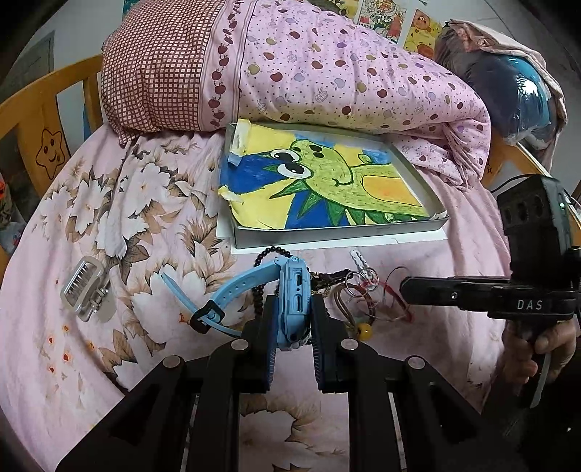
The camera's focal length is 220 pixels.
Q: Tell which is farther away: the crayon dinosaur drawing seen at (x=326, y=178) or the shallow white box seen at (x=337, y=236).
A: The crayon dinosaur drawing
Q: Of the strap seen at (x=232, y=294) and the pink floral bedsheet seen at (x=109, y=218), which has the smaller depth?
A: The strap
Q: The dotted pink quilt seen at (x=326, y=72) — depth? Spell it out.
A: Two hundred ninety-three millimetres
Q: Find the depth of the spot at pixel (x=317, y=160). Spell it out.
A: Three hundred seventy-eight millimetres
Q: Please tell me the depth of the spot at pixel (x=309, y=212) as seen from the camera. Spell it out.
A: Two hundred ninety-three millimetres
